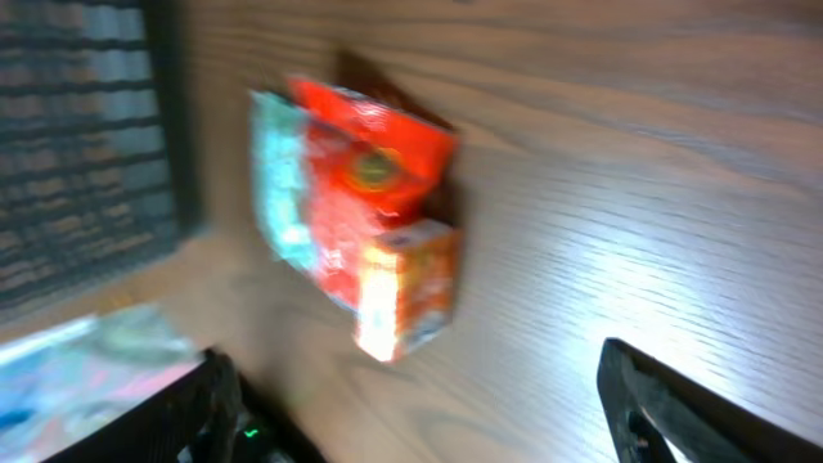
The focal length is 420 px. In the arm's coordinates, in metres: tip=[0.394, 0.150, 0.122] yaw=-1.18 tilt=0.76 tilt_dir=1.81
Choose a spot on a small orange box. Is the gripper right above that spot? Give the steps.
Small orange box: pixel (409, 256)
Going straight down, the gripper lands at: (612, 241)
Gap right in the image ≈ -0.085 m
Gap up in the image ≈ -0.019 m
Image right, in the arm's axes = (cos(yaw), sin(yaw)) = (cos(-1.18), sin(-1.18)) = (0.381, -0.925)
Image up, in the arm's axes = (-sin(yaw), cos(yaw)) = (0.925, 0.381)
Move = gap right × image right + gap up × image up = -0.085 × (0.381, -0.925) + (-0.019) × (0.925, 0.381) = (-0.050, 0.071) m
Target = tip + move = (0.394, 0.150) + (-0.050, 0.071) = (0.344, 0.221) m
Length of the move = √((-0.050)² + 0.071²) = 0.087 m
Lined up (within 0.02 m)? 0.087 ≥ 0.02, so no
